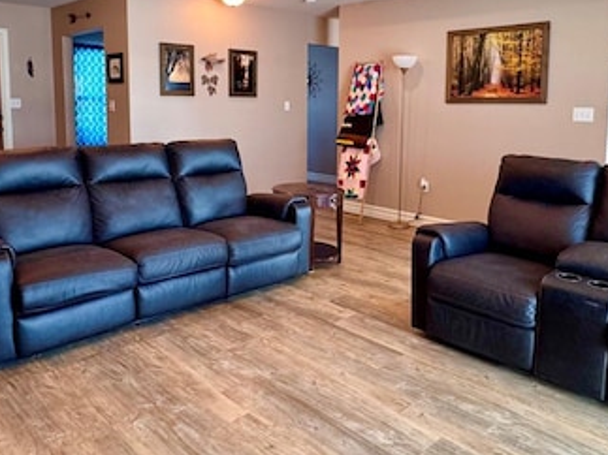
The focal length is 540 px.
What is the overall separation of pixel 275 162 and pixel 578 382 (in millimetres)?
4965

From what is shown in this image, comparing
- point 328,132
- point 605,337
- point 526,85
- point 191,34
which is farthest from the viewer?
point 328,132

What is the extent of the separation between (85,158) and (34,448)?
1.89 metres

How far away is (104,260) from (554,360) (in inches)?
93.6

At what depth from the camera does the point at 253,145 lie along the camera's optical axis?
6606 mm

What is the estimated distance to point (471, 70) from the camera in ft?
16.5

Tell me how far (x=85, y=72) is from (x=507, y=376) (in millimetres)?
6223

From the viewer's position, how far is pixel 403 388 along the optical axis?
2648mm

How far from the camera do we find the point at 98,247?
3366mm

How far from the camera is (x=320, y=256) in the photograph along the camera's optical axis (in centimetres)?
451

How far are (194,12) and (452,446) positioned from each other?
5134 millimetres

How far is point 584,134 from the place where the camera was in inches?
173

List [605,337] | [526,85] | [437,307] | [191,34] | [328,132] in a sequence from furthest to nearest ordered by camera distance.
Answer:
[328,132]
[191,34]
[526,85]
[437,307]
[605,337]

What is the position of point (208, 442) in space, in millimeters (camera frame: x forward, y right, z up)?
(2278, -370, -831)

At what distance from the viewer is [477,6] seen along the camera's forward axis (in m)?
4.89

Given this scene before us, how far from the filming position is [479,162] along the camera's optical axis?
5.18 metres

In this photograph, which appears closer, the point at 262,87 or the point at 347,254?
the point at 347,254

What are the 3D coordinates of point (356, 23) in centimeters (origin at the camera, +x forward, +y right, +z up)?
(596, 62, 239)

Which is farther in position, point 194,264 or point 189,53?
point 189,53

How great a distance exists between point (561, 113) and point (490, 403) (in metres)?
3.03

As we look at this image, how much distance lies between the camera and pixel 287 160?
7038 mm

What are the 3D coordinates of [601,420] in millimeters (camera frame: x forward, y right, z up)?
(2378, 1293, -818)

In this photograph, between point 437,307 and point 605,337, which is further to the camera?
point 437,307
